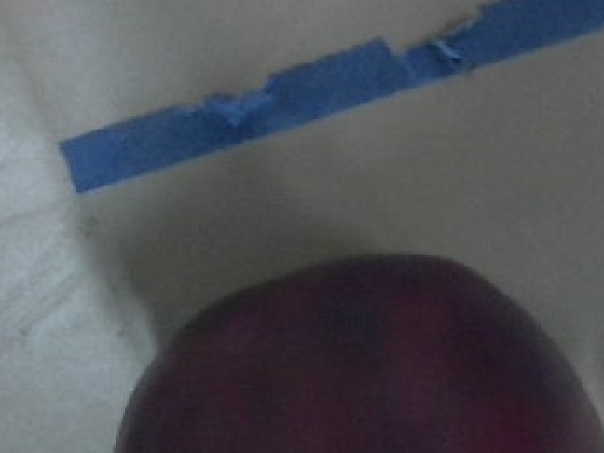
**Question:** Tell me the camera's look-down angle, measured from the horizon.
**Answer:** 69 degrees.

